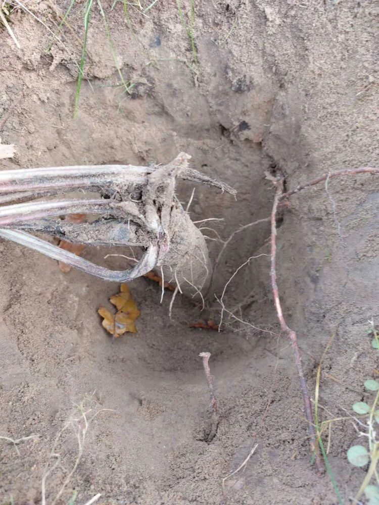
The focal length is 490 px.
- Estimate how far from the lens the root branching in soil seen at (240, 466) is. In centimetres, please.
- Maybe 42.3 centimetres.
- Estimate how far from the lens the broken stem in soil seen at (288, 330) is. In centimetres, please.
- Maybe 45.5 centimetres.
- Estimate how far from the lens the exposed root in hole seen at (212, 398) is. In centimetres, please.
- Maybe 46.2 centimetres.
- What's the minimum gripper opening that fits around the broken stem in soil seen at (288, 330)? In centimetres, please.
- 0.8 centimetres
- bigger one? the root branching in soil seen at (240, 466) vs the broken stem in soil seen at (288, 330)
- The broken stem in soil is the larger one.
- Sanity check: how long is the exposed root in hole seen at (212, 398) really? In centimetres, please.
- It's 8.2 centimetres long.
